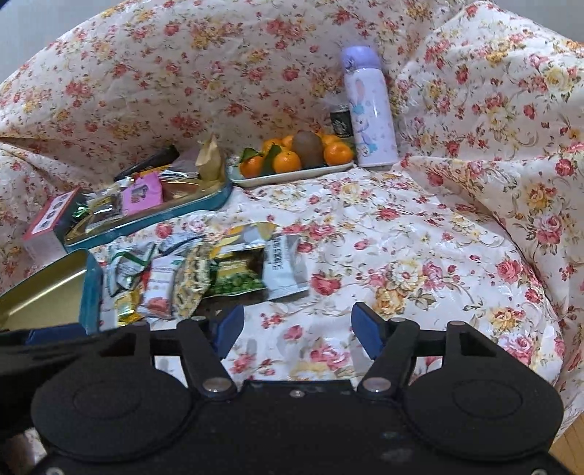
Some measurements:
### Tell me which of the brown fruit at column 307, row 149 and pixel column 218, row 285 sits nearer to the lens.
Pixel column 218, row 285 sits closer.

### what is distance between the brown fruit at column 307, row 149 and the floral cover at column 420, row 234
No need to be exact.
Close to 0.22 m.

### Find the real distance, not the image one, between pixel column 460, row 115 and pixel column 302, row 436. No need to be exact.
Estimated: 0.36 m.

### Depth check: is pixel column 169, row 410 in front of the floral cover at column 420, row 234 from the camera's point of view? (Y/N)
Y

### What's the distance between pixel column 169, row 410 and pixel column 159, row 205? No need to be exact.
Approximately 0.35 m.

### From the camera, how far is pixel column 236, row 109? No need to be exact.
I'd estimate 0.43 m.

